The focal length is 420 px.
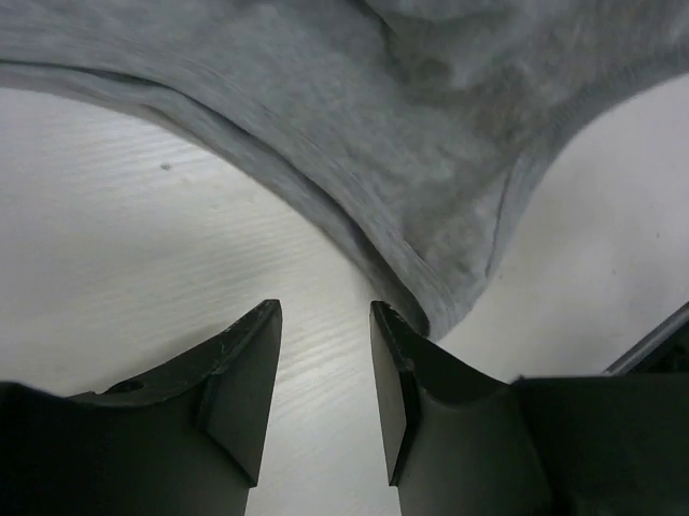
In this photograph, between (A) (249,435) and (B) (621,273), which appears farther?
(B) (621,273)

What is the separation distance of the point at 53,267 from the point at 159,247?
0.04 metres

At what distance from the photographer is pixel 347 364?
20.9 cm

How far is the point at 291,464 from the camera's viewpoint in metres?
0.19

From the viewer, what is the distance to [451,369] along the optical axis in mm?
83

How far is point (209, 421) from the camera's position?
2.76 inches

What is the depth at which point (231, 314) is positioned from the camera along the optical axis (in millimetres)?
177

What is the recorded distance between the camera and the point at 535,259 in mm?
292

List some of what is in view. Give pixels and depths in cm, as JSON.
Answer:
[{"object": "grey hem", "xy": [379, 228], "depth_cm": 21.0}]

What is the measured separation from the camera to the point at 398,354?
9.3 centimetres

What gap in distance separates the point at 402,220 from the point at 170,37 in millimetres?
133

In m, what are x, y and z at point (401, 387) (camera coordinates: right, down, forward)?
(0.012, 0.022, 0.076)

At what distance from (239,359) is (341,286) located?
11.7cm

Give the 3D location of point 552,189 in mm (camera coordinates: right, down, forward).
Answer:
(157, -54, 302)

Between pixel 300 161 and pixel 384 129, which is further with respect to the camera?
pixel 384 129

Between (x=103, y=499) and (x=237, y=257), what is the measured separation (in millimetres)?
136

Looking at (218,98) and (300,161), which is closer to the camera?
(218,98)

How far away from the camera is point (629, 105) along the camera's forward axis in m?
0.36
